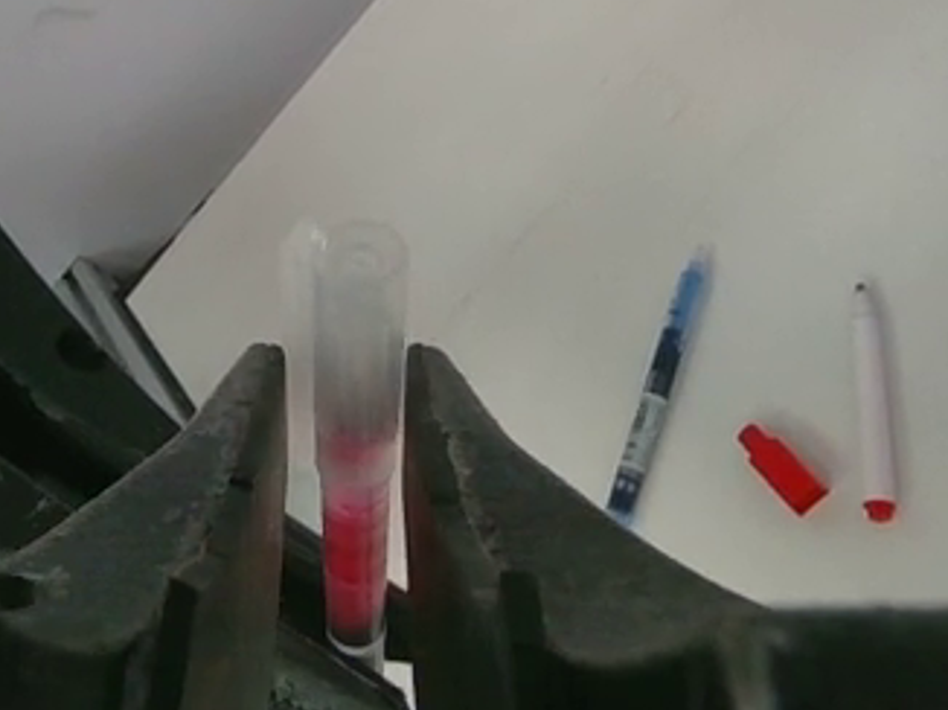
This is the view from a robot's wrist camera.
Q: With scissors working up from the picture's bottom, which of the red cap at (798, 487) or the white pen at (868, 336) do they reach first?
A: the red cap
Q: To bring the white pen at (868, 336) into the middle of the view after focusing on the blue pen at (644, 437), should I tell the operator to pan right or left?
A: right
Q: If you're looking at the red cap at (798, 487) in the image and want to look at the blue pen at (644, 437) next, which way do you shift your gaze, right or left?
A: left
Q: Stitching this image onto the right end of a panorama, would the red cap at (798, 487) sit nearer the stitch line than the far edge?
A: no
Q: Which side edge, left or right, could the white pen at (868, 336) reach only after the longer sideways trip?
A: left
